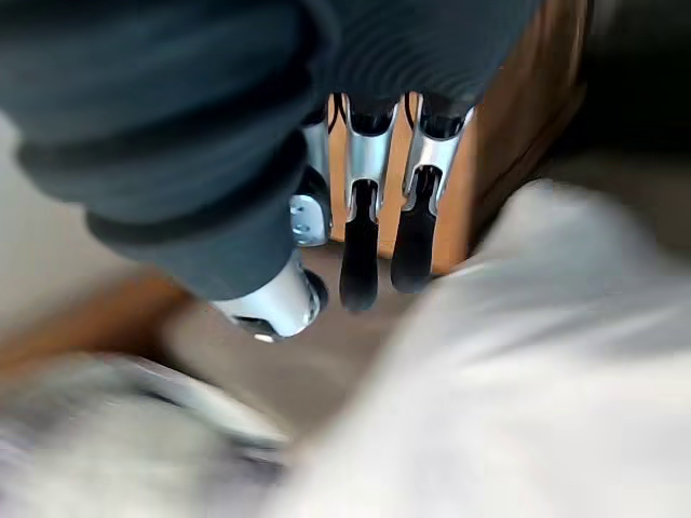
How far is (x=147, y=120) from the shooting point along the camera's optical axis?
0.141 ft

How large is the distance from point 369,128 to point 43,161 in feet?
0.30

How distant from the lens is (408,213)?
128mm

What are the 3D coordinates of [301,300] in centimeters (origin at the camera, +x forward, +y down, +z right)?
(8.8, 0.8, -1.0)

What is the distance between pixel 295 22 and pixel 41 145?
1.56 inches

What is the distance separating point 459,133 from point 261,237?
0.271 feet

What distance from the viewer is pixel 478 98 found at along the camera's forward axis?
0.08 m

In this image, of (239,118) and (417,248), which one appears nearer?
(239,118)

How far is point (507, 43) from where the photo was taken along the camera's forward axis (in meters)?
0.06

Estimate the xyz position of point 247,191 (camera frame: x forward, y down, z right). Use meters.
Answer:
(0.056, -0.014, -0.015)

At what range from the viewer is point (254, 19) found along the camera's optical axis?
0.04 meters

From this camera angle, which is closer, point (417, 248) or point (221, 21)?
point (221, 21)

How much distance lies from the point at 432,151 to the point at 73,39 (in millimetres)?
104

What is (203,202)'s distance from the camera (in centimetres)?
5.4

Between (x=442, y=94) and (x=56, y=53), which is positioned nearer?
(x=56, y=53)

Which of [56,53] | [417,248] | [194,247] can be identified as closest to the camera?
[56,53]

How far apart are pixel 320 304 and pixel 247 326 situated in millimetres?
26

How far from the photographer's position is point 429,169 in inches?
4.85

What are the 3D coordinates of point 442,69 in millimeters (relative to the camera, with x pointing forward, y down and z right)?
(63, -39, 20)

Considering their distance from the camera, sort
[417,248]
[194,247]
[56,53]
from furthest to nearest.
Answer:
[417,248] > [194,247] > [56,53]

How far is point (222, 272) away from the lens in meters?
0.07

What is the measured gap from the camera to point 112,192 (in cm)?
4.8
